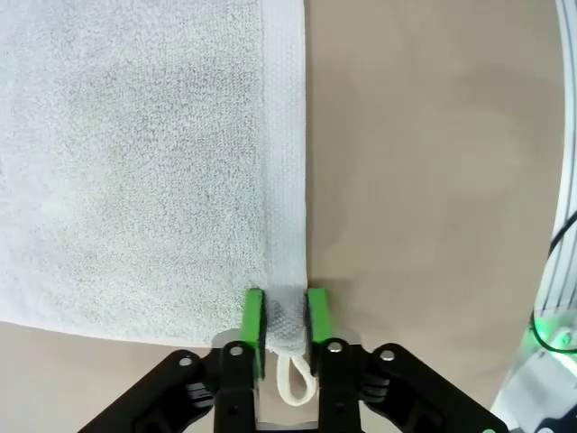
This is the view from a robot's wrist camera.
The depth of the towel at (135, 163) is 5 inches.
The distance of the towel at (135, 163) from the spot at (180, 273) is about 2 inches.
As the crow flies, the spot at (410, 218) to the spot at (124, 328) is 6 inches.
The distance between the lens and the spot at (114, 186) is 5 inches.
